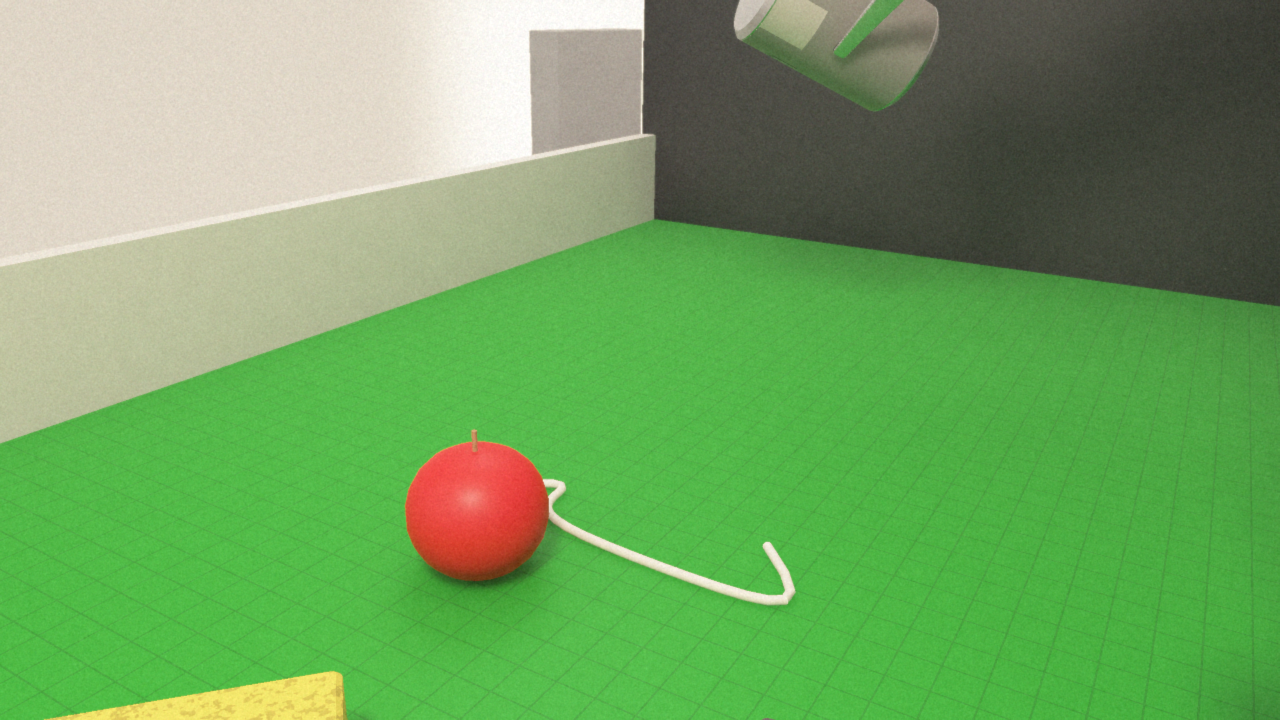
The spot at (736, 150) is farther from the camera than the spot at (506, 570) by 27.6 inches.
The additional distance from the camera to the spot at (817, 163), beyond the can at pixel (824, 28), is 20.5 inches.
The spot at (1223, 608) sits 17.3 inches from the camera.
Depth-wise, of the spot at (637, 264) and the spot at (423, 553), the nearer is the spot at (423, 553).
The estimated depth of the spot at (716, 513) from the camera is 20.3 inches.
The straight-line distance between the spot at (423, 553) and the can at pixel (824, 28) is 15.0 inches.
